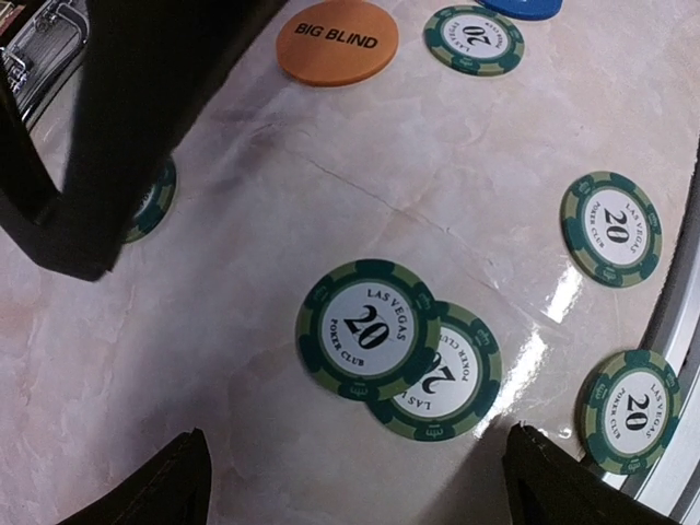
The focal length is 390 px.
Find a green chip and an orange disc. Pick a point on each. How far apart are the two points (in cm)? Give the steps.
Green chip: pixel (368, 323), depth: about 10.9 cm
Orange disc: pixel (336, 43), depth: about 13.3 cm
Difference in the image plane: about 10.3 cm
Depth difference = 13.3 - 10.9 = 2.4 cm
Total distance = sqrt(difference in the image plane^2 + depth difference^2) = sqrt(10.3^2 + 2.4^2) = 10.6 cm
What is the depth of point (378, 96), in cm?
12.8
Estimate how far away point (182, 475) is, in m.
0.078
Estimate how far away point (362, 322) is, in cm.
10.9
